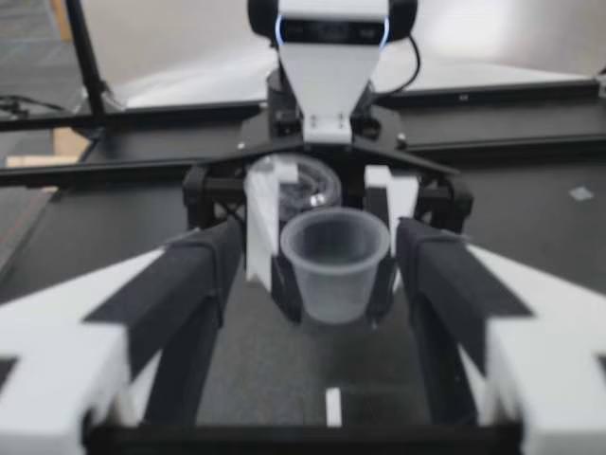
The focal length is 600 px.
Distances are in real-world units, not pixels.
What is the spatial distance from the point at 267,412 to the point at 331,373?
5.8cm

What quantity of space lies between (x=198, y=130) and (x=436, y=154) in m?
0.343

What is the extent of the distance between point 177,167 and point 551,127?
48.6 cm

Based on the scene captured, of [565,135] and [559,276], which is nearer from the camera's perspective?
[559,276]

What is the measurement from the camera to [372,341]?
0.479m

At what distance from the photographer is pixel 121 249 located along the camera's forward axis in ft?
2.013

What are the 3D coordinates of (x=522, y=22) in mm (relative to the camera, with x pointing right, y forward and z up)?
(322, 874, 311)

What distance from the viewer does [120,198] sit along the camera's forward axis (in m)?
0.707

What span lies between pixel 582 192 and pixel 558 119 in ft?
0.656

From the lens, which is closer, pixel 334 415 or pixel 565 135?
pixel 334 415

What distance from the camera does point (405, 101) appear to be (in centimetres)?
87.4

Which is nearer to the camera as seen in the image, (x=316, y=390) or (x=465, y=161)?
(x=316, y=390)

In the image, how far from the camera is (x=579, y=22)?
86.1 centimetres

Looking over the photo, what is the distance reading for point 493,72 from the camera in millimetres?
914

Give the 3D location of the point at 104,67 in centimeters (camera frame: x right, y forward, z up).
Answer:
(-29.3, 90.3, 25.3)

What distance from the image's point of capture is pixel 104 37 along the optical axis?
88.0cm

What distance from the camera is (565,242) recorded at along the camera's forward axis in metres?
0.574

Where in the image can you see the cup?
(333, 260)
